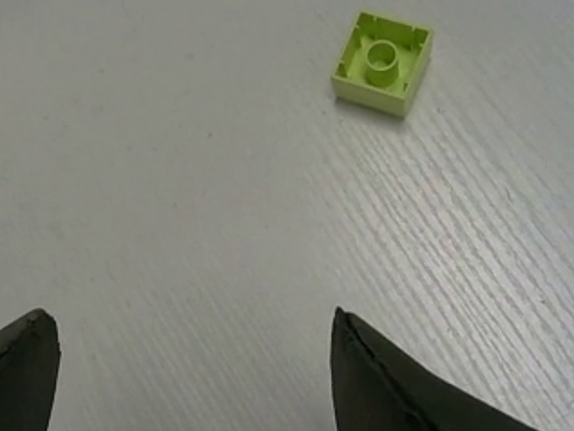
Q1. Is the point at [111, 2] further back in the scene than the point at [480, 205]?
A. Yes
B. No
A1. A

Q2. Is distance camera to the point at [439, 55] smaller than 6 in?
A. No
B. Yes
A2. A

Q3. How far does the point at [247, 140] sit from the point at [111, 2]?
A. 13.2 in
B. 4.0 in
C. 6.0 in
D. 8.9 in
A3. B

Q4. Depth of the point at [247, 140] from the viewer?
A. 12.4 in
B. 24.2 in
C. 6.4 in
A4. A

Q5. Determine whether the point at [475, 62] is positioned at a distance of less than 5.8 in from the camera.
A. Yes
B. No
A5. B

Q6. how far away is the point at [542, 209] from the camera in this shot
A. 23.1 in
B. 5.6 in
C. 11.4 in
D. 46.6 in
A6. C

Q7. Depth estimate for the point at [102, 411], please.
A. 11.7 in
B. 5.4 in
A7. A

